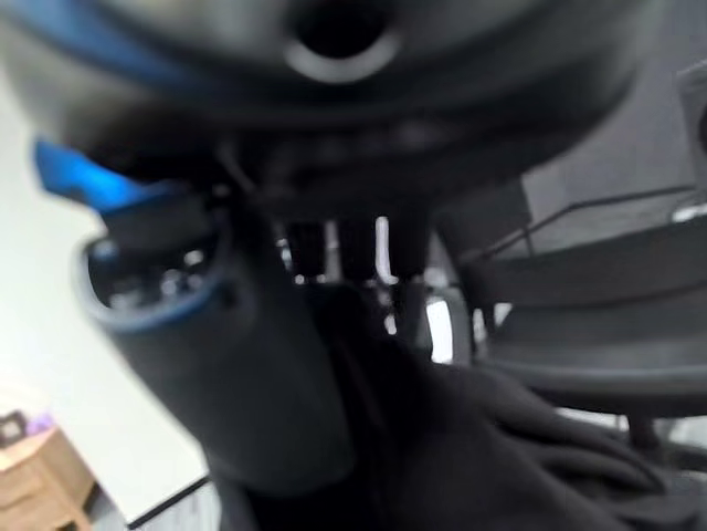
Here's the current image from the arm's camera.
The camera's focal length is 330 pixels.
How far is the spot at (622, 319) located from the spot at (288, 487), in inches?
22.5
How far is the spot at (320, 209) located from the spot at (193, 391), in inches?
1.7
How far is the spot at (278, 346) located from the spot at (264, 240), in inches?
0.9
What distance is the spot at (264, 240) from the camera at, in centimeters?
6.5
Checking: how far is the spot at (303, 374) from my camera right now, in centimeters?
7.3
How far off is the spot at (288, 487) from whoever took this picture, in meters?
0.084
